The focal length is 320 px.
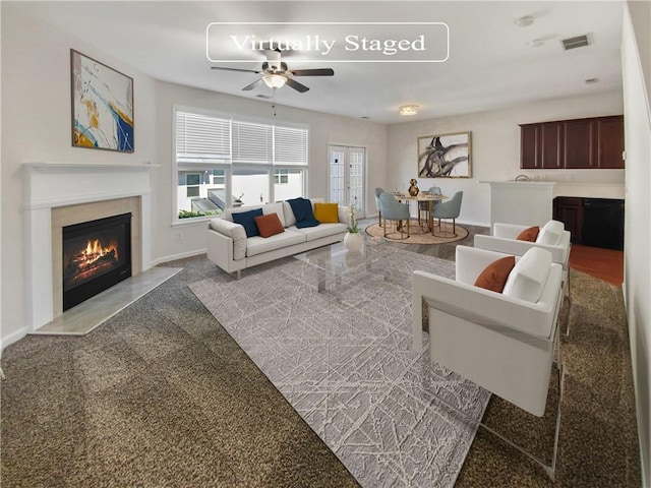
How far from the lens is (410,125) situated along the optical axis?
8.80 meters

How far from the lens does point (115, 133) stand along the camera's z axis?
13.0ft

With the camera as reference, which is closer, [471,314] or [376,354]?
[471,314]

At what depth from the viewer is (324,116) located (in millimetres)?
7559

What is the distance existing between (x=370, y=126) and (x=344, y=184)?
185cm

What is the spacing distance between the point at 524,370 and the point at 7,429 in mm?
2721

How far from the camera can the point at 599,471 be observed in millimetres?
1474

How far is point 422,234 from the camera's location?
6.91 m

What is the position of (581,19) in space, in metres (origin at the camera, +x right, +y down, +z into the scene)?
(2.39, -2.10, 3.00)

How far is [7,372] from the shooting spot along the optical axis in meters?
2.25

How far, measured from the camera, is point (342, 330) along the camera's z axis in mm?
2812

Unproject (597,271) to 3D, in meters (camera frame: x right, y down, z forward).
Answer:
(3.72, 0.38, 4.39)

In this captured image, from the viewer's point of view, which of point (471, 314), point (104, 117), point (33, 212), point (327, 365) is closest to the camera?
point (471, 314)

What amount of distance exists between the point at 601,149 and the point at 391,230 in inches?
158

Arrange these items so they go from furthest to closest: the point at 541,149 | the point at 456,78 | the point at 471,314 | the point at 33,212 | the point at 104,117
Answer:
the point at 541,149, the point at 456,78, the point at 104,117, the point at 33,212, the point at 471,314

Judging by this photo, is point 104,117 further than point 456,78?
No

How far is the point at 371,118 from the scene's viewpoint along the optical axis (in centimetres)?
825

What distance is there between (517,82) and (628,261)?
3.42 m

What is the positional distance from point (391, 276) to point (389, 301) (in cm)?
85

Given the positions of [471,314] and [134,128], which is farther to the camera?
[134,128]

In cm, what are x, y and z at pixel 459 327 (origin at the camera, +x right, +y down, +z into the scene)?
(74, 46, 178)

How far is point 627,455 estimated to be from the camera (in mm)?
1550

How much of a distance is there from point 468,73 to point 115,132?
15.7 ft
